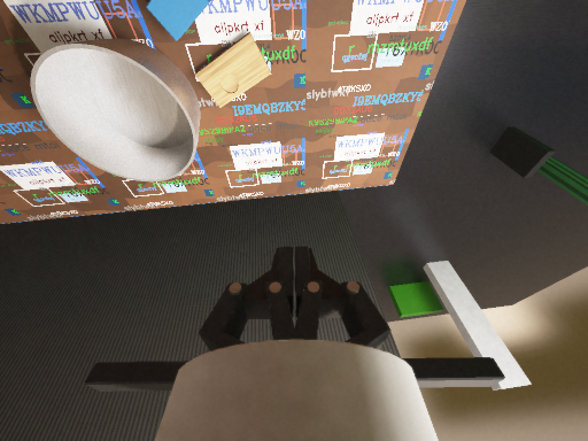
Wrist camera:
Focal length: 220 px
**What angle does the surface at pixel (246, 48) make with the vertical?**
about 90°

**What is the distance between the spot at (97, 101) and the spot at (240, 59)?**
about 18 centimeters

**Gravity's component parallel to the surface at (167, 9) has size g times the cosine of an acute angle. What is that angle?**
about 90°

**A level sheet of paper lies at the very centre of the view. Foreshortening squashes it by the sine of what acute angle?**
about 41°

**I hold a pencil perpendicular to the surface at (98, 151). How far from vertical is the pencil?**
about 85°

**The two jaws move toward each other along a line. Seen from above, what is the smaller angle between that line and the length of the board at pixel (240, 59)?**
about 27°

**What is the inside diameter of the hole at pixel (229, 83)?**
about 2 centimeters

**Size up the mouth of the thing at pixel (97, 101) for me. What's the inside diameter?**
about 13 centimeters

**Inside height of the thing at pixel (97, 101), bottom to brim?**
about 6 centimeters

